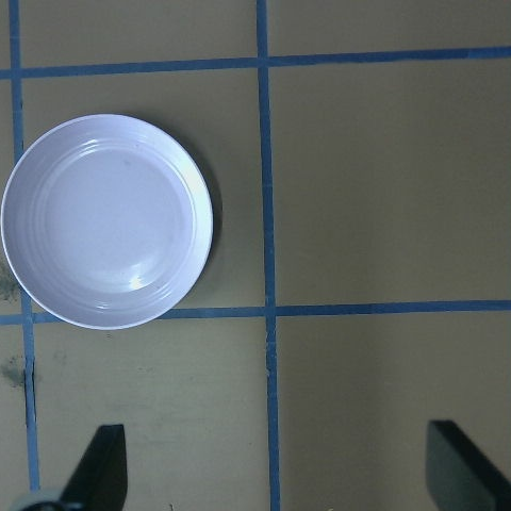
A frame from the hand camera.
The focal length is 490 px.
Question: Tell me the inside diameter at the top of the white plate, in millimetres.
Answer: 181

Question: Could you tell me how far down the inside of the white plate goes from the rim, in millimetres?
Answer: 23

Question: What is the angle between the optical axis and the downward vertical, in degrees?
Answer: 2

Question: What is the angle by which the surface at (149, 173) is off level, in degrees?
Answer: 3

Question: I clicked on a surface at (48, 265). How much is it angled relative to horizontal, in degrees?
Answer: 25

